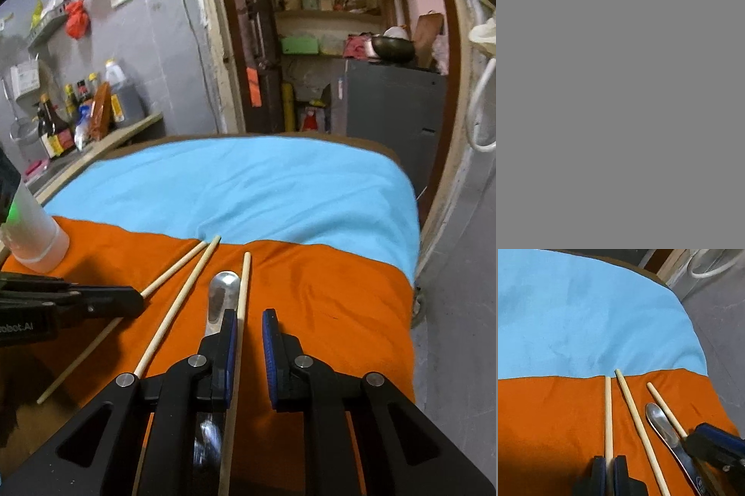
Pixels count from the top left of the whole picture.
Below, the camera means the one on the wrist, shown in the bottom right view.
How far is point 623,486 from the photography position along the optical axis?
0.084m

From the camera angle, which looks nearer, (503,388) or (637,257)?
(503,388)

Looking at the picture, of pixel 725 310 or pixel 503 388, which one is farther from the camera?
pixel 725 310

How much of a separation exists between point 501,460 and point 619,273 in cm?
22.9

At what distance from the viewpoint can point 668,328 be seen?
24.2 centimetres

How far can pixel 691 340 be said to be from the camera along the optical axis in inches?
10.11

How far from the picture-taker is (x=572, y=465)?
0.109m

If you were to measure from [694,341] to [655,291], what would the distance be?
84 mm

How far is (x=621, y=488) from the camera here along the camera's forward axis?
0.273ft

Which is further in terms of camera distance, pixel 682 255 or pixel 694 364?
pixel 682 255

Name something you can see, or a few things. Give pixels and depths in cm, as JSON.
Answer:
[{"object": "blue cloth", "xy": [500, 317], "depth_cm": 13.6}, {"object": "spoon", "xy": [663, 426], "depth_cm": 16.3}]

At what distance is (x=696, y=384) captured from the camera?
0.226m

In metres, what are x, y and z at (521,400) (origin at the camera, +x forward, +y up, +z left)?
(0.117, -0.015, 0.058)

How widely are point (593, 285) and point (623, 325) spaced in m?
0.053

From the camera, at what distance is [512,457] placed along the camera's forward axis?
0.311 ft

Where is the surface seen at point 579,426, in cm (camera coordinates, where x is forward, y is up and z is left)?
(12.6, -3.2, 2.5)

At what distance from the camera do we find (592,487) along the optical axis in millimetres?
84

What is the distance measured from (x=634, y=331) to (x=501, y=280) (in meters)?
0.130
